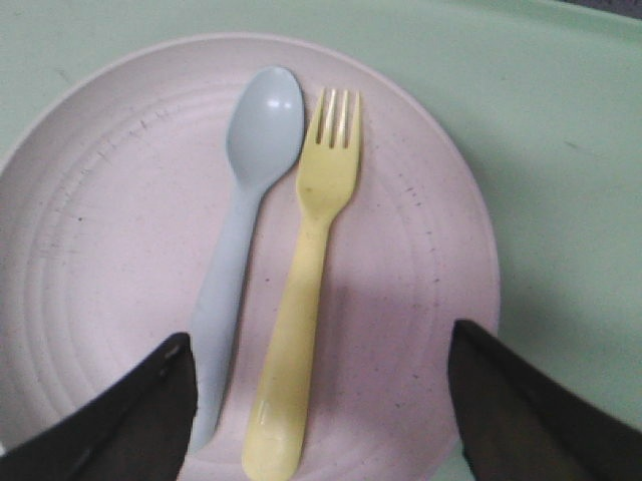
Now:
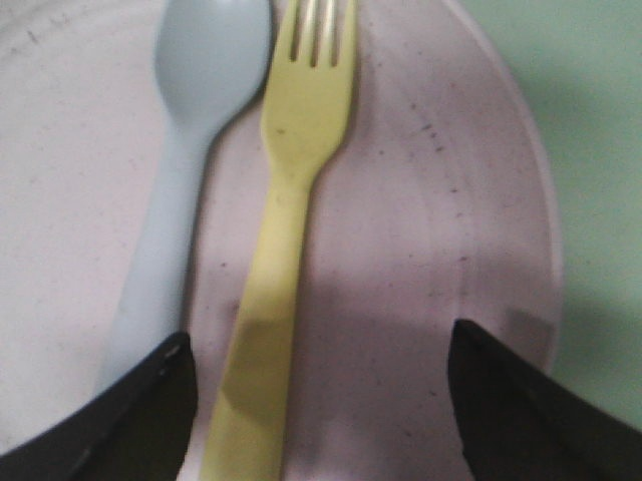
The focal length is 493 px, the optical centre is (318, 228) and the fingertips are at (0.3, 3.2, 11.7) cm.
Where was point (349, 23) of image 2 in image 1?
[356, 120]
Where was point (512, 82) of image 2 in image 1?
[463, 161]
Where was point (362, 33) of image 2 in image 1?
[365, 127]
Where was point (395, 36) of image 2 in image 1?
[387, 129]
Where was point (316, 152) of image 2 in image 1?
[333, 204]
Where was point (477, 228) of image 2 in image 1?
[445, 259]
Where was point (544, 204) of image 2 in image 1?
[487, 242]
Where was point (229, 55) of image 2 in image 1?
[275, 139]
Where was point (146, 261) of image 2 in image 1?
[217, 274]
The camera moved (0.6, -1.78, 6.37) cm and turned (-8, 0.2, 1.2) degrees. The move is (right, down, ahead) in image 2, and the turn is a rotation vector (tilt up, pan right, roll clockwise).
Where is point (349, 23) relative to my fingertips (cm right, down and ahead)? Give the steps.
Match in image 1: (356, 120)
Lens distortion: small
With the camera's turn undone = (356, 120) rotated by (8, -0.2, -1.2) degrees = (353, 44)
Disparity in y = 44 − 23 = 21 px
Pixels from centre = 44 − 228 = -184 px
Depth = (focal length × move down − pixels from centre × move ahead) / disparity = (493 × (-1.78) − (-184) × 6.37) / 21 = (-877.54 − (-1172.08)) / 21 = 294.54 / 21 = 14.0 cm
Right of the camera = (x − centre x) × depth / focal length = (349 − 318) × 14.0 / 493 = 0.9 cm
Down from the camera = (y − centre y) × depth / focal length = (23 − 228) × 14.0 / 493 = -5.8 cm
Offset = (right, down, depth) − fingertips = (0.9, -5.8, 14.0) − (0.3, 3.2, 11.7) = (0.6, -9.0, 2.3) cm
Between the fingers? no
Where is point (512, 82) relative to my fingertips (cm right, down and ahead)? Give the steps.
Match in image 1: (463, 161)
Lens distortion: small
With the camera's turn undone = (463, 161) rotated by (8, -0.2, -1.2) degrees = (463, 86)
Disparity in x = 463 − 512 = -49 px
Pixels from centre = 463 − 318 = 145 px
Depth = (focal length × move right − pixels from centre × move ahead) / disparity = (493 × 0.6 − 145 × 6.37) / (-49) = (295.8 − 923.65) / (-49) = -627.85 / (-49) = 12.8 cm
Right of the camera = (x − centre x) × depth / focal length = (512 − 318) × 12.8 / 493 = 5.0 cm
Down from the camera = (y − centre y) × depth / focal length = (82 − 228) × 12.8 / 493 = -3.8 cm
Offset = (right, down, depth) − fingertips = (5.0, -3.8, 12.8) − (0.3, 3.2, 11.7) = (4.7, -7.0, 1.1) cm
Between the fingers? no
